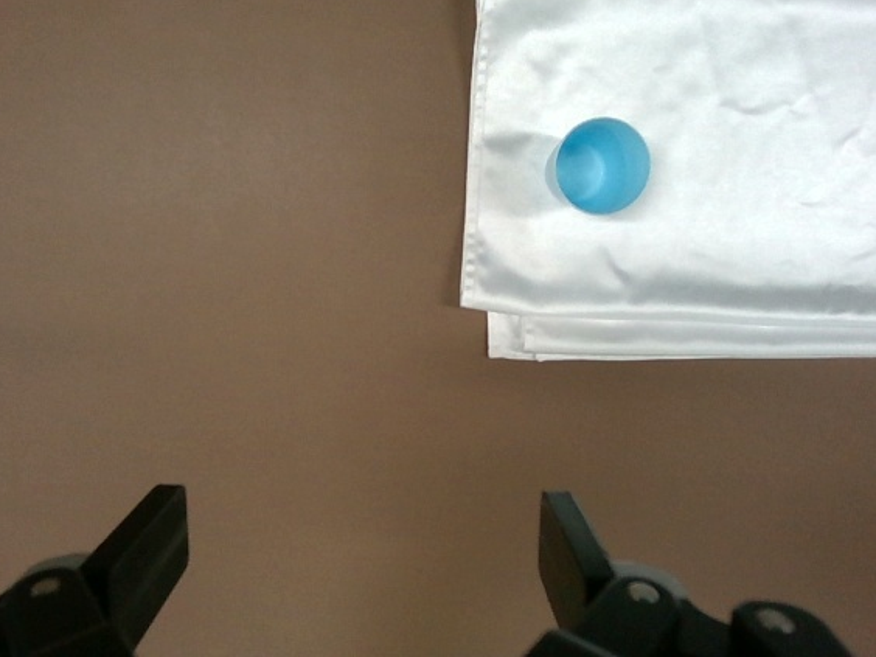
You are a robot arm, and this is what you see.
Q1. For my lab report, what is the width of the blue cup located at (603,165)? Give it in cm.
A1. 7.9 centimeters

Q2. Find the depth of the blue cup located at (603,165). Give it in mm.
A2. 492 millimeters

